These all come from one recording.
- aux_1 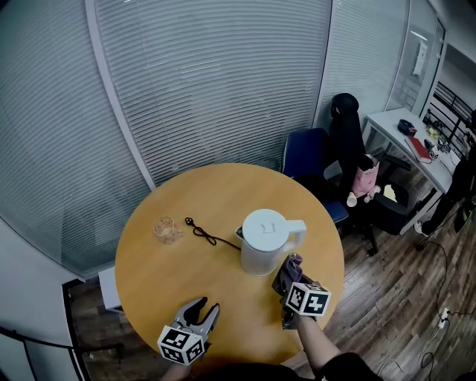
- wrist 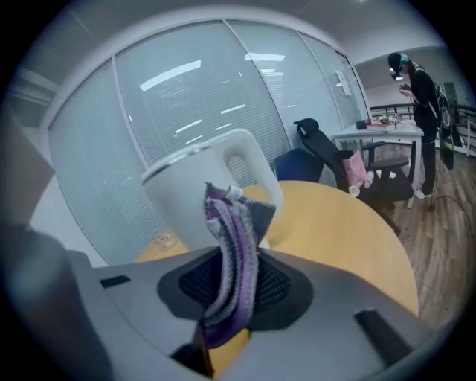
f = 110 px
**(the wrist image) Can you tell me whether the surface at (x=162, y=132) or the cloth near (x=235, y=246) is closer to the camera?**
the cloth near (x=235, y=246)

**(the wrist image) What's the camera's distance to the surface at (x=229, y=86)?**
around 0.658 metres

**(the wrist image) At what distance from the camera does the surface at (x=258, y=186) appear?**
around 0.654 metres

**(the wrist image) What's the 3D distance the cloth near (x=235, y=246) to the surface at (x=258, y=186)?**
around 0.585 metres

